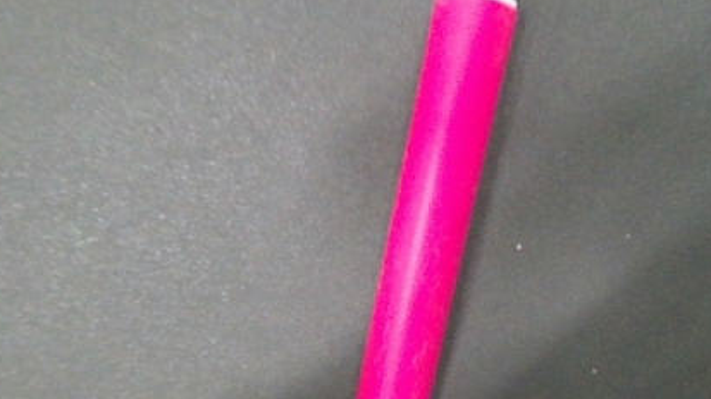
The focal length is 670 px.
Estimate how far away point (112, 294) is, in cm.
14.8
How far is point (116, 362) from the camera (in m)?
0.150
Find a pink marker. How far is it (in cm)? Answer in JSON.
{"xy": [472, 23], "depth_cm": 12.7}
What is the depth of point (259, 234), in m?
0.145
